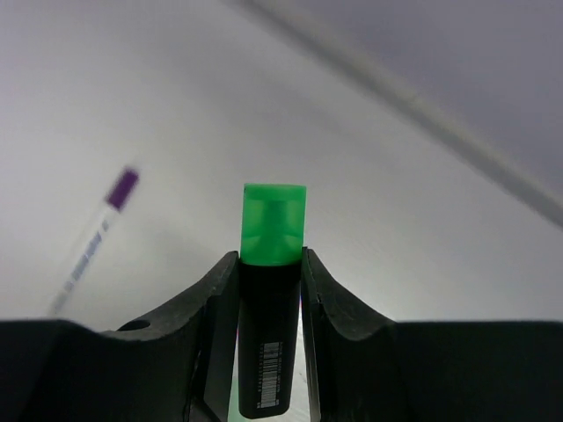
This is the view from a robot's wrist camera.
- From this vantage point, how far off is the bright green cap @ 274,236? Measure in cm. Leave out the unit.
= 12.6
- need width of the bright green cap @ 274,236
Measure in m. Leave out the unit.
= 0.023
